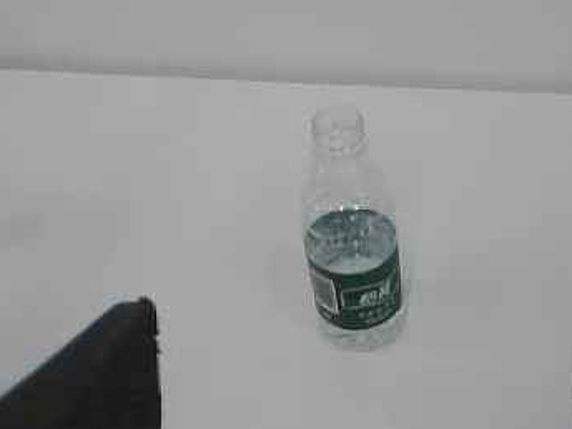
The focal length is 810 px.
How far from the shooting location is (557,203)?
0.629 m

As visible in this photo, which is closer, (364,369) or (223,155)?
(364,369)

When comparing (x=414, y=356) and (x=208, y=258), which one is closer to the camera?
(x=414, y=356)

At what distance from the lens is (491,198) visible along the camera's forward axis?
642 millimetres

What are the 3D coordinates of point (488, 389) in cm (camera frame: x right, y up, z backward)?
(12.6, -11.0, -51.0)

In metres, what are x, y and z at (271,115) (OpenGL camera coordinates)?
(-0.013, 0.093, -0.764)

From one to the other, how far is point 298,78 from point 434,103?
152 millimetres

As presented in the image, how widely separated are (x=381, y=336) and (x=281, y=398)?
2.95 inches

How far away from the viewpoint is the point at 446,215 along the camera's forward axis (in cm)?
63.4

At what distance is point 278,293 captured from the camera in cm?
59.6

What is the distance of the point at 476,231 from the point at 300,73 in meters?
0.289

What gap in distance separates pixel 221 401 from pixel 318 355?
6.8 cm

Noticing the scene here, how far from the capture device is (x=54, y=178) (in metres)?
0.730

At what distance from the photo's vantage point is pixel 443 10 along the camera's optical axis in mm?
727

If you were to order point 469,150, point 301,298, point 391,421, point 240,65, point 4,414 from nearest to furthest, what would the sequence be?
point 4,414 → point 391,421 → point 301,298 → point 469,150 → point 240,65

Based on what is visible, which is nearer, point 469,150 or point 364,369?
point 364,369

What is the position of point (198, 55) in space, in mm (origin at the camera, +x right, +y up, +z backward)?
(-89, 162, -837)

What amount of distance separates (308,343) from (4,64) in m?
0.536

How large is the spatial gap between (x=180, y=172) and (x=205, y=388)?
23.0 centimetres

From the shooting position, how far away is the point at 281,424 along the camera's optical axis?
0.513m

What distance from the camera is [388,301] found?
1.711ft

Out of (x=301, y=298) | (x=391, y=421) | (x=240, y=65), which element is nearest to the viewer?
(x=391, y=421)

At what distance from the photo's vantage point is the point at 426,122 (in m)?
0.729
